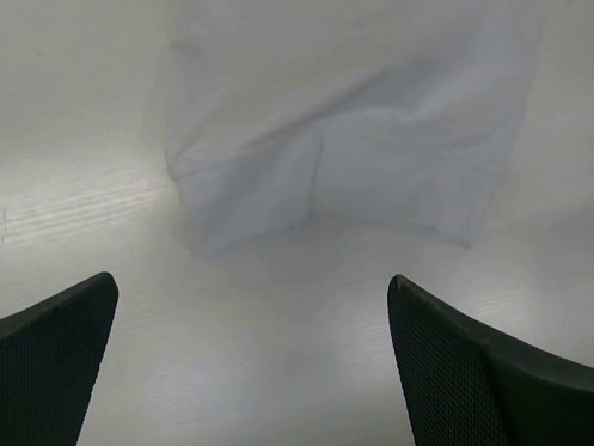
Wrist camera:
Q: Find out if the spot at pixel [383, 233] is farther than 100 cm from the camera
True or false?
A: false
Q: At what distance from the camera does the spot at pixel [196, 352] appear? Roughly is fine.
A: roughly 37 cm
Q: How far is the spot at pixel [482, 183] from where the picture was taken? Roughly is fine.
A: roughly 41 cm
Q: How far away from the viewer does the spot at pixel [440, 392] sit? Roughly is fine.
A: roughly 11 cm
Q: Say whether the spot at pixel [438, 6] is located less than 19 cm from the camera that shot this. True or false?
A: false
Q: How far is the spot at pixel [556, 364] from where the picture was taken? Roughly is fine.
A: roughly 8 cm
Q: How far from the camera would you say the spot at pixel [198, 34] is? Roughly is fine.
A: roughly 35 cm
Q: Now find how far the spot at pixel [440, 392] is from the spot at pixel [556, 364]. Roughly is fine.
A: roughly 3 cm
